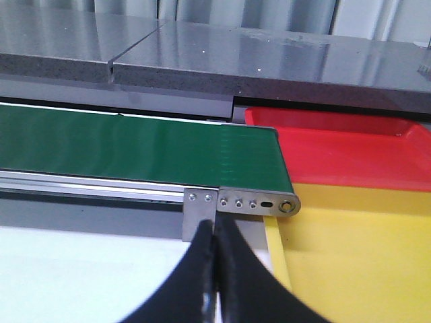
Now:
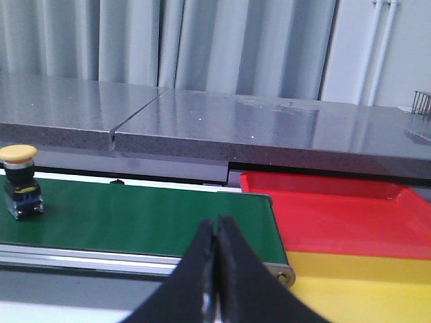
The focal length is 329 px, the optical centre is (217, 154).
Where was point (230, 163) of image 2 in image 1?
[235, 97]
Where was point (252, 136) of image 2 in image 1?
[258, 69]
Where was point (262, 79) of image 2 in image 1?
[270, 10]
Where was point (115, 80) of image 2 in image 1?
[112, 11]
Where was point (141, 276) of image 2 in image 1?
[146, 206]
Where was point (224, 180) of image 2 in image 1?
[229, 115]
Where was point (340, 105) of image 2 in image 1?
[352, 39]
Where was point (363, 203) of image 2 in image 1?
[371, 139]
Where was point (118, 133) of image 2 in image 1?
[117, 64]
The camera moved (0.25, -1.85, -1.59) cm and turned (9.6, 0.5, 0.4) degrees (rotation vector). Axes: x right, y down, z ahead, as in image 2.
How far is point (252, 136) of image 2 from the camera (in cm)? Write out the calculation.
In image 1: (258, 69)
Lens distortion: small
With the camera's turn undone = (258, 69) rotated by (-9.6, -0.5, -0.4) degrees = (254, 126)
Shift in y = 126 - 136 = -10 px
Pixels from centre = 126 - 154 = -28 px
Depth = (focal length * move down - pixels from centre * move ahead) / shift = (329 * (-1.85) - (-28) * (-1.59)) / (-10) = (-608.65 - 44.52) / (-10) = -653.17 / (-10) = 65.3 cm
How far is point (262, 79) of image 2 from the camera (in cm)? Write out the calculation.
In image 1: (270, 10)
Lens distortion: small
With the camera's turn undone = (270, 10) rotated by (-9.6, -0.5, -0.4) degrees = (263, 72)
Shift in y = 72 - 79 = -7 px, too small to triangulate
Depth ≈ 127.6 cm
